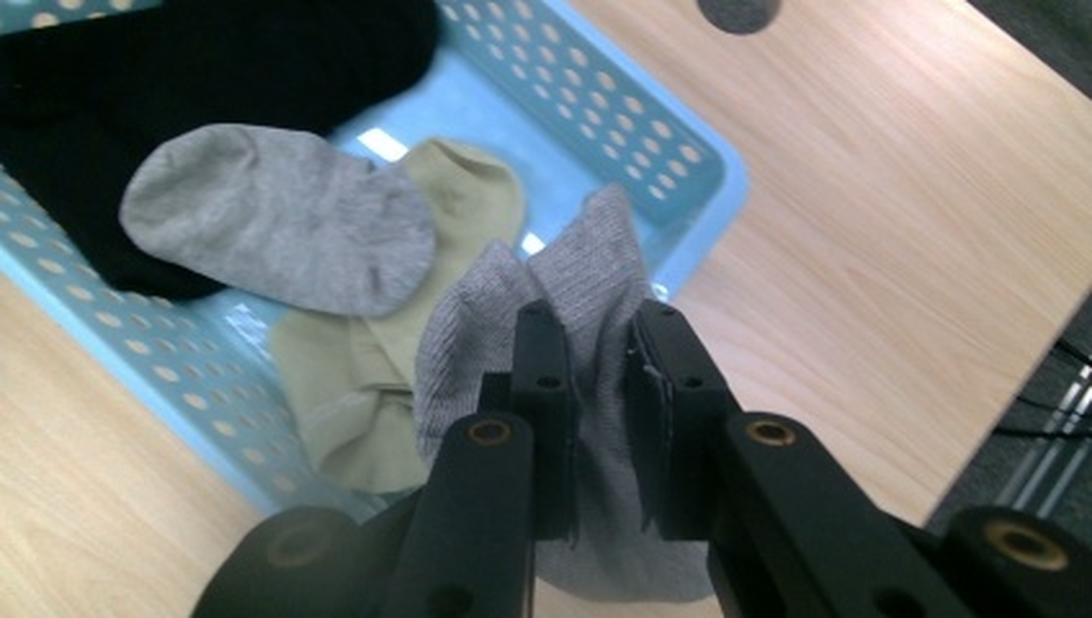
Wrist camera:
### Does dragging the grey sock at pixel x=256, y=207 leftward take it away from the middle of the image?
Yes

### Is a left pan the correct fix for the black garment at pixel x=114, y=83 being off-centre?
Yes

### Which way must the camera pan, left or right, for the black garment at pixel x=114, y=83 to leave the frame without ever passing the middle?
Right

